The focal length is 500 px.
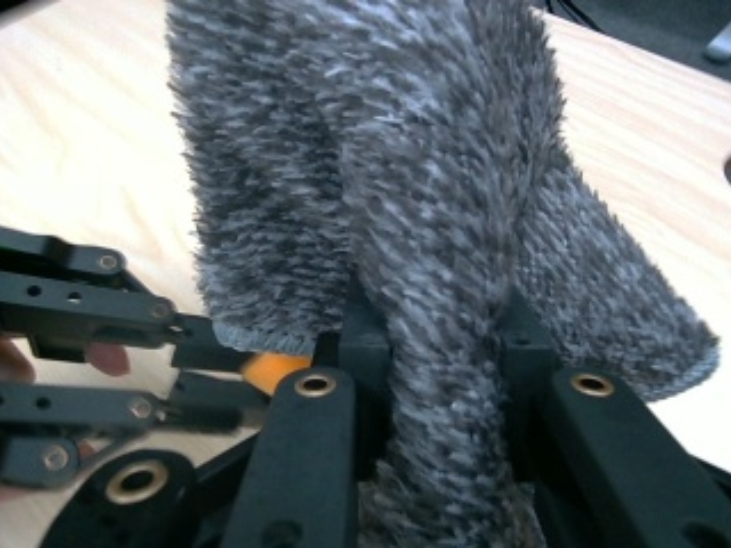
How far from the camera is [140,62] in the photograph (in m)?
0.363

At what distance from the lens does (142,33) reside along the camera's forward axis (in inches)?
15.03

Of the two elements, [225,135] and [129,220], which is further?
[129,220]

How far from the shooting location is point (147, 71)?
357mm

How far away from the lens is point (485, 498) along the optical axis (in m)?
0.078

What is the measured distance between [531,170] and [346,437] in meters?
0.061

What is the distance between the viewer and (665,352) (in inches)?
4.13

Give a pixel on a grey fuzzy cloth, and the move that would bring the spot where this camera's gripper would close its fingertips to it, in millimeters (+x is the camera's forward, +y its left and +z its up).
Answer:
[414, 172], offset (-37, 5, 22)

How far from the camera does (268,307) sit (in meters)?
0.112

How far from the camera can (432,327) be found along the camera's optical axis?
77 mm

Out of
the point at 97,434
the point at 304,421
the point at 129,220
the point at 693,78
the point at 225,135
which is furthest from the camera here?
the point at 693,78

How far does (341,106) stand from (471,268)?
0.032 meters

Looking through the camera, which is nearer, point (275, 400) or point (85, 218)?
point (275, 400)

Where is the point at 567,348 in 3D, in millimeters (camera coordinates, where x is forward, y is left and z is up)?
(110, -46, -17)

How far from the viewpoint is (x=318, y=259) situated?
0.104 metres

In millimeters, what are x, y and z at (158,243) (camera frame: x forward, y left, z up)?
(280, 115, 17)

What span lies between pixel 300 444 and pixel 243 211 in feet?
0.180

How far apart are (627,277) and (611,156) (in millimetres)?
252
